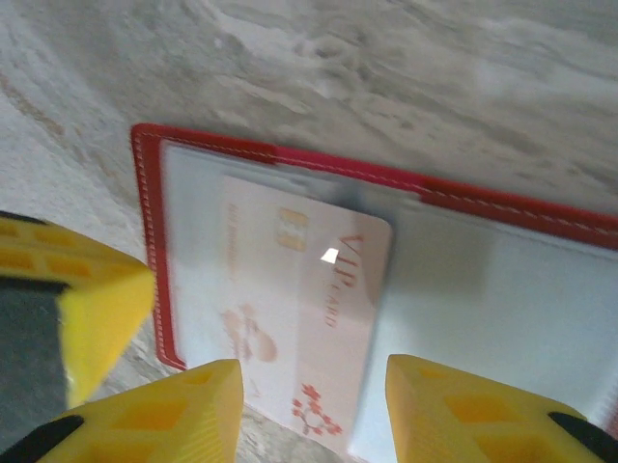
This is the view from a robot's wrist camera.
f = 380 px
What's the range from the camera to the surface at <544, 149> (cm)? 7.6 centimetres.
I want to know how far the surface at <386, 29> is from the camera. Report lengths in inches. I'd estimate 3.3 inches.
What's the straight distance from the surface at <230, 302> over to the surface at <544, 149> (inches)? I get 4.1 inches.
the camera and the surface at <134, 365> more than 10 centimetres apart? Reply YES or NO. YES.
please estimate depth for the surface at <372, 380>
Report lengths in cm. The surface at <372, 380> sits about 11.7 centimetres away.
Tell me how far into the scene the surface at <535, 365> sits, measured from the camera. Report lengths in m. 0.092 metres.
